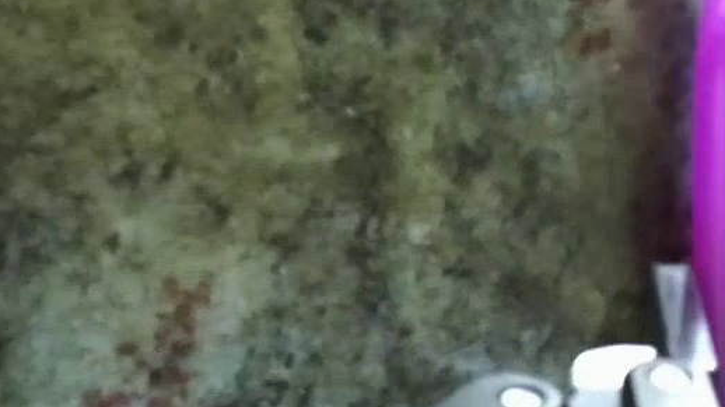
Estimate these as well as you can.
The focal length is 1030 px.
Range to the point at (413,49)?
Around 18.3 cm.
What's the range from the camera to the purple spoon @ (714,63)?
Looks like 16.8 cm.
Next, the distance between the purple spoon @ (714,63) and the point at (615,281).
approx 4.1 cm
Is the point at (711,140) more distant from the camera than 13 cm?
Yes
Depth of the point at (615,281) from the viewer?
Roughly 17.2 cm from the viewpoint.
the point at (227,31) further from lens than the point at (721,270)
Yes
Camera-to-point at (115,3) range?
Estimated at 18.6 cm.
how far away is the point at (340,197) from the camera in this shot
The point at (340,197) sits about 17.7 cm away.
